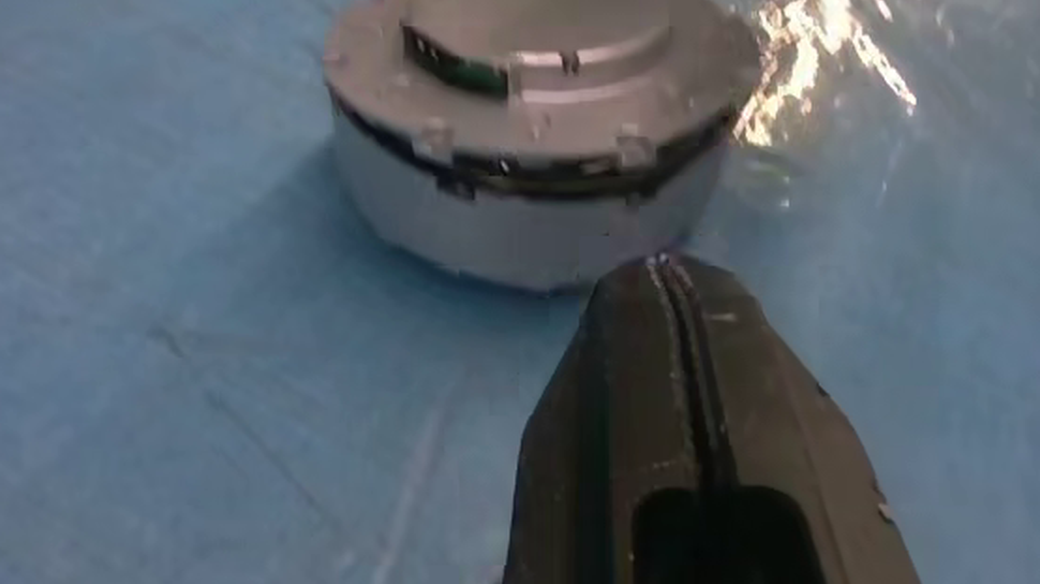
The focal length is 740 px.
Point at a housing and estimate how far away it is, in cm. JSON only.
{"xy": [542, 143], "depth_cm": 13.4}
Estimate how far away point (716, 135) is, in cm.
15.2
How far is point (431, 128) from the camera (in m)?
0.133
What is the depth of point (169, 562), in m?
0.118
